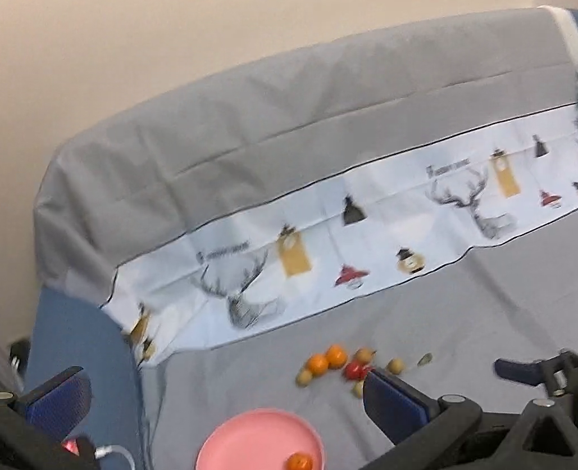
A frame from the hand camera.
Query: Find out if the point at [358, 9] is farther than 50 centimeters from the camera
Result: Yes
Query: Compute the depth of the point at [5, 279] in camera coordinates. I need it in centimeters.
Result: 97.8 centimeters
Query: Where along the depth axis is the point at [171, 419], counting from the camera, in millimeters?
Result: 653 millimeters
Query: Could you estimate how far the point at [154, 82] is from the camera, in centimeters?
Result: 88.4 centimeters
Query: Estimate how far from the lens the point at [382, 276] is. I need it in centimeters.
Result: 88.6 centimeters
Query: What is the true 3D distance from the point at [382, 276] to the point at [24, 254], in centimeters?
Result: 91.8 centimeters
